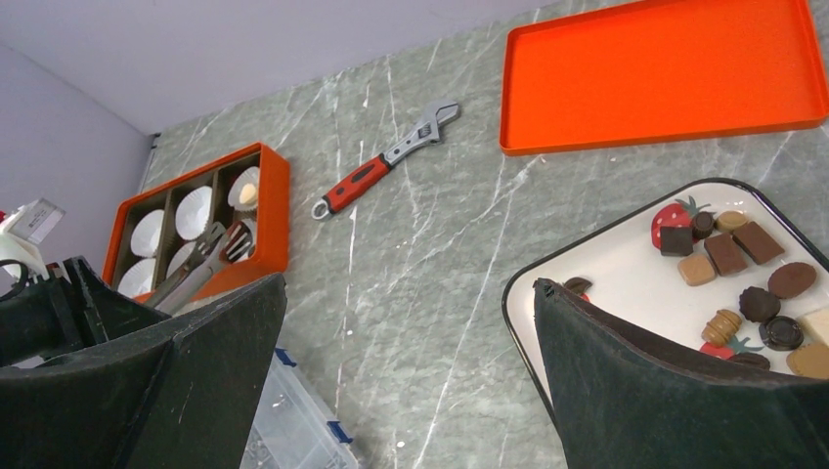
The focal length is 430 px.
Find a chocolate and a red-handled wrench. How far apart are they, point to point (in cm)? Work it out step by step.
Chocolate: at (752, 238), depth ≈ 37.5 cm
Red-handled wrench: at (441, 112), depth ≈ 58.7 cm
Offset in the image plane ≈ 31.8 cm
Depth offset = 58.7 - 37.5 = 21.2 cm
Total distance = √(offset in the image plane² + depth offset²) = √(31.8² + 21.2²) = 38.2 cm
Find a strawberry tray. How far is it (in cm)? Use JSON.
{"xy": [640, 290], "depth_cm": 40.9}
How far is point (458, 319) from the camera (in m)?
0.474
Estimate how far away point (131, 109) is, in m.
0.848
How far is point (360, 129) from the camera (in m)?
0.649
